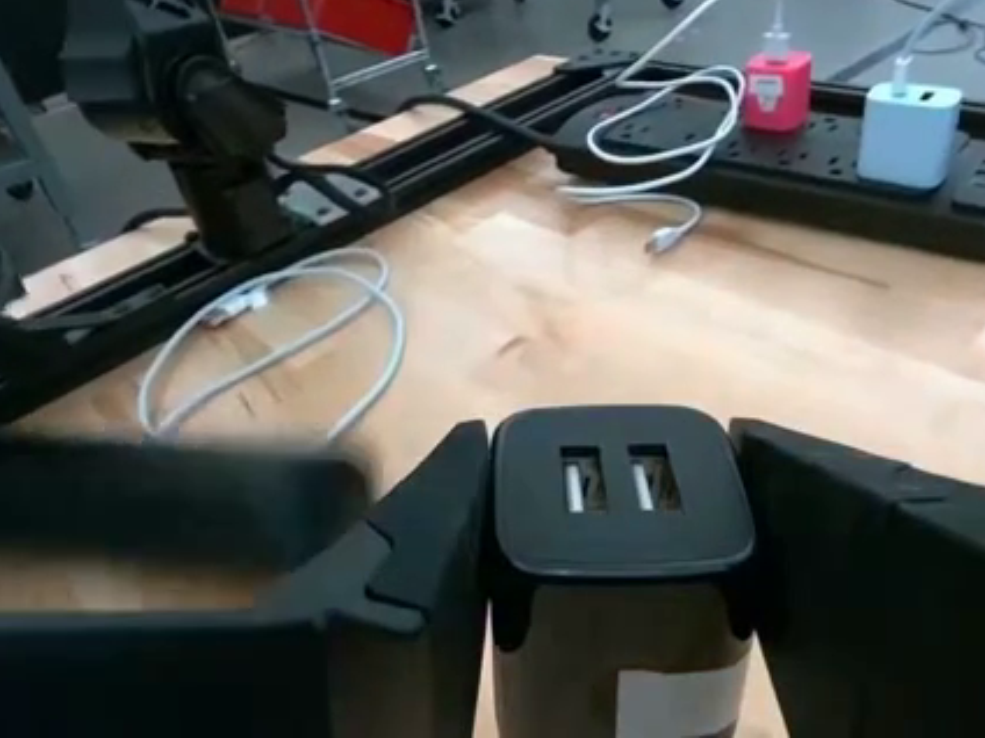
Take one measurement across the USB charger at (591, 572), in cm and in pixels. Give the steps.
Real size ≈ 3.0 cm
Edges: (495, 572), (756, 572)
Size in the image = 756 − 495 = 261 px
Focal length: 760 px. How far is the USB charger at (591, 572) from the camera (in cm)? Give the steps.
Distance from the camera = focal length × real size / size in the image = 760 × 3.0 / 261 = 8.7 cm
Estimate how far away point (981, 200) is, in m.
0.368
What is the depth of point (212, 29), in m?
0.400
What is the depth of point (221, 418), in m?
0.372
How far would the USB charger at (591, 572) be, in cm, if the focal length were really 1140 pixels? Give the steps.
Distance from the camera = focal length × real size / size in the image = 1140 × 3.0 / 261 = 13.1 cm
